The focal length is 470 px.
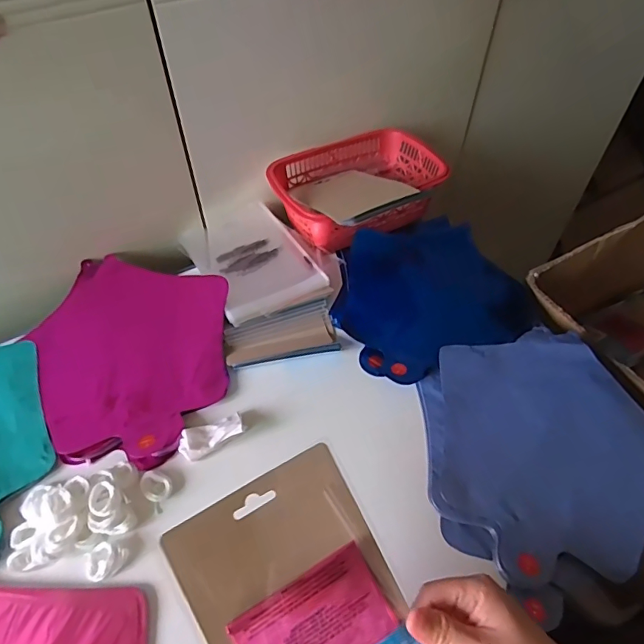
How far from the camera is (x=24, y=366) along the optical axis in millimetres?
499

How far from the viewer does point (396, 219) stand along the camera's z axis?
61.5 cm

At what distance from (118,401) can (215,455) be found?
0.115 m

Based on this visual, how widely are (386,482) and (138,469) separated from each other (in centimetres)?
23.0

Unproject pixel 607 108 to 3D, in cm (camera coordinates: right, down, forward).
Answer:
(64.1, -48.0, 106.3)

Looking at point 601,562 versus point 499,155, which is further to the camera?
point 499,155

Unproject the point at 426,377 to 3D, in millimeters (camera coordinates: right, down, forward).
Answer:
(108, 58, 489)

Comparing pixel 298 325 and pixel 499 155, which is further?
pixel 499 155

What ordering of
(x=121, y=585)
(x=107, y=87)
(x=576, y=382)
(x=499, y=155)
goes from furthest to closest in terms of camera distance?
1. (x=499, y=155)
2. (x=107, y=87)
3. (x=576, y=382)
4. (x=121, y=585)

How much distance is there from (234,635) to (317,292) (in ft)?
1.168

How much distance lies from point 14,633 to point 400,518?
30.9 centimetres

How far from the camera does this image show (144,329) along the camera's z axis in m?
0.512

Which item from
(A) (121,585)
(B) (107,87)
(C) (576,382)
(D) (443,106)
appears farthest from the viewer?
(D) (443,106)

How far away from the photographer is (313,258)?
60.9cm

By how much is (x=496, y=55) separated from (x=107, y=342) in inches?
44.15

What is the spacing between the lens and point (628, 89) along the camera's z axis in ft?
3.308

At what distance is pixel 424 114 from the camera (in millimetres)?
761

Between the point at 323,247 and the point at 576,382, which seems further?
the point at 323,247

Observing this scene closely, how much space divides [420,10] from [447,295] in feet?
1.345

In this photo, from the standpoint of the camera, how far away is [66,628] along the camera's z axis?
0.355 meters

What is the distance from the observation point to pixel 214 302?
543mm

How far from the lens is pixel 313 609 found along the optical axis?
0.284 meters

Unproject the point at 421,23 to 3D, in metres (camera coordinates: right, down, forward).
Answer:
(0.143, -0.428, 0.679)
